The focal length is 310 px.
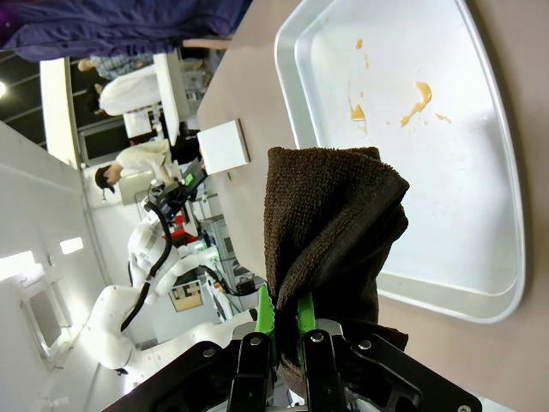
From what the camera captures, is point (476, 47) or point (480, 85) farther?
point (480, 85)

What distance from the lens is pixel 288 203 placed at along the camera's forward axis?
12.9 cm

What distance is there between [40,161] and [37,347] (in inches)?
99.75

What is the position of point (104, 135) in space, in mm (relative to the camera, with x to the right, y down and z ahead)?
(-3274, -1479, 5278)

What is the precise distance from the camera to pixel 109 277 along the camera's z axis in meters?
5.004

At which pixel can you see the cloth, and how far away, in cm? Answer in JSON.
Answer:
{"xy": [330, 231], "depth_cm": 12.1}

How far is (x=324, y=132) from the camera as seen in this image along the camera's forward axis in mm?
405

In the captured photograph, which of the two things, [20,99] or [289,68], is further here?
[20,99]

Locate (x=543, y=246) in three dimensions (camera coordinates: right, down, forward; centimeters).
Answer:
(20.0, 2.6, 17.0)

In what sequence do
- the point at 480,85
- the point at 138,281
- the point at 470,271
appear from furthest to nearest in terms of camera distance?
the point at 138,281
the point at 470,271
the point at 480,85

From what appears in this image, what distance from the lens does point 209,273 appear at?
2.814 meters

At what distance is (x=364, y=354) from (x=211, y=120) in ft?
3.157

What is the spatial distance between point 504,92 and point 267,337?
0.223 m

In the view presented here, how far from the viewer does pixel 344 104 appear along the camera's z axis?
13.78 inches

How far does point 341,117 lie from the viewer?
36.3 cm

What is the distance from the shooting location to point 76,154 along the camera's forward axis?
4.903m

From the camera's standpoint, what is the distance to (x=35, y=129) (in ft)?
14.486

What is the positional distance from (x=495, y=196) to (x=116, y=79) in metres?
3.903
